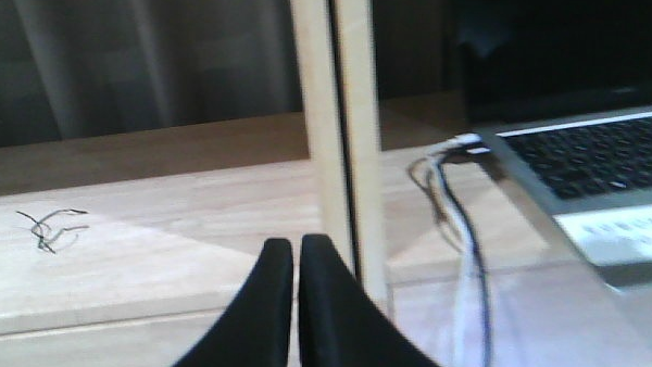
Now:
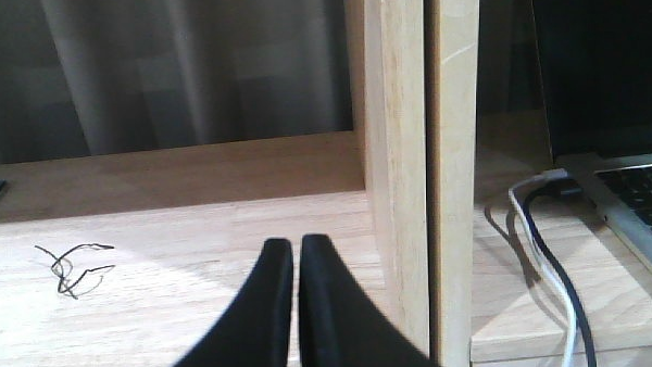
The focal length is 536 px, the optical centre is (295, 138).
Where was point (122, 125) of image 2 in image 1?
[92, 113]
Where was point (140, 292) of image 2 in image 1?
[111, 245]
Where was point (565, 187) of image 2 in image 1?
[473, 147]
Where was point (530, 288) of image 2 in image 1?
[438, 226]
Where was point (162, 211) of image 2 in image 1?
[130, 182]
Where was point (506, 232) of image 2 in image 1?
[424, 186]
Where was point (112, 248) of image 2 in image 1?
[85, 212]
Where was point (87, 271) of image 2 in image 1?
[64, 231]
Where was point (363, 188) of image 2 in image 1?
[308, 157]
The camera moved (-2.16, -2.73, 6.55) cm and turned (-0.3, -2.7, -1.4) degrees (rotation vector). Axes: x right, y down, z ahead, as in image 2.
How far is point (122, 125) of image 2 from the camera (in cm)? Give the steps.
Match in image 1: (92, 113)
Lens distortion: small
With the camera's turn undone = (92, 113) rotated by (0.3, 2.7, 1.4) degrees = (121, 106)
Shift in y = 106 - 125 = -19 px
Pixels from centre = 106 - 138 = -32 px
Depth = (focal length * move down - pixels from centre * move ahead) / shift = (536 * (-2.73) - (-32) * 6.55) / (-19) = (-1463.28 - (-209.6)) / (-19) = -1253.68 / (-19) = 66.0 cm
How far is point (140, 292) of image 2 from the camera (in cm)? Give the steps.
Match in image 1: (111, 245)
Lens distortion: small
With the camera's turn undone = (111, 245) rotated by (0.3, 2.7, 1.4) degrees = (137, 236)
Shift in y = 236 - 292 = -56 px
Pixels from centre = 236 - 138 = 98 px
Depth = (focal length * move down - pixels from centre * move ahead) / shift = (536 * (-2.73) - 98 * 6.55) / (-56) = (-1463.28 - 641.9) / (-56) = -2105.18 / (-56) = 37.6 cm
